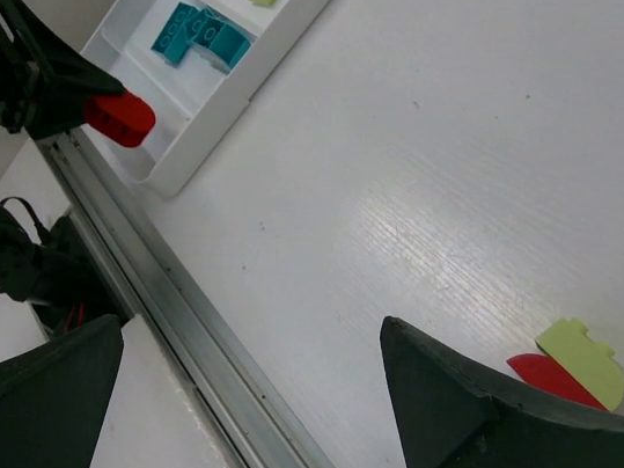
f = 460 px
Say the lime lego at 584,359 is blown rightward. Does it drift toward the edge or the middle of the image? The edge
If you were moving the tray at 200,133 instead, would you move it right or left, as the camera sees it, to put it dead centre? Right
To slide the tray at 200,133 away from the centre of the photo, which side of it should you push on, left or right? Right
